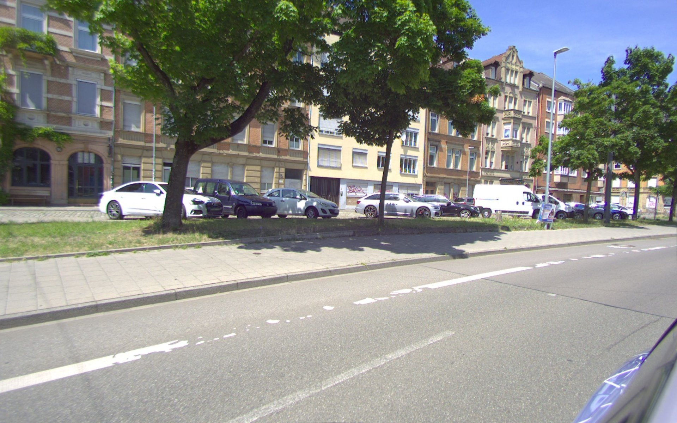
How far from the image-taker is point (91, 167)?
2330cm

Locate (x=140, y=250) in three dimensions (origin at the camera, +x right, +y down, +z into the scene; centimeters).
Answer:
(-420, 90, 762)

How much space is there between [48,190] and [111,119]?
5397mm

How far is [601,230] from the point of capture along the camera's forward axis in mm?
17141

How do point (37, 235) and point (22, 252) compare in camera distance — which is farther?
point (37, 235)

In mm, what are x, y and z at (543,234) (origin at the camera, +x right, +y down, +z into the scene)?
(8637, 1095, 14424)

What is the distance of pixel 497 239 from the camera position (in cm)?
1262

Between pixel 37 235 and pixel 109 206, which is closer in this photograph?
pixel 37 235

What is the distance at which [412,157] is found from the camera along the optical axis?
1421 inches

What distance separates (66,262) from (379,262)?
242 inches

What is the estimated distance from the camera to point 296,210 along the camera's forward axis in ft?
52.3

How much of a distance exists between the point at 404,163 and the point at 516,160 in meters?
16.1

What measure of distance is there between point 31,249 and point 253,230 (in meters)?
4.98

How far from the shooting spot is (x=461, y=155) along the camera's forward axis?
1572 inches

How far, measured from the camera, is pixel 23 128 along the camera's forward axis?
1971cm

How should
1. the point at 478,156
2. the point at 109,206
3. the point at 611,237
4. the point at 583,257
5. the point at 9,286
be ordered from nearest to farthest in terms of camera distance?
1. the point at 9,286
2. the point at 583,257
3. the point at 109,206
4. the point at 611,237
5. the point at 478,156

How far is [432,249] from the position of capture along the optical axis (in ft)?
33.0

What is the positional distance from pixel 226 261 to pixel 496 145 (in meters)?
42.8

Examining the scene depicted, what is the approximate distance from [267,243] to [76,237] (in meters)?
4.30

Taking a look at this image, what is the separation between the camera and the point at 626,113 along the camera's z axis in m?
23.4

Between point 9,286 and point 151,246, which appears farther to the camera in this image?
point 151,246

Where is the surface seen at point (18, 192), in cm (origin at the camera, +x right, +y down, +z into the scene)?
(-1801, -83, 1997)

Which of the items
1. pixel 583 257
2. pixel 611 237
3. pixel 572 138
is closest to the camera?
pixel 583 257
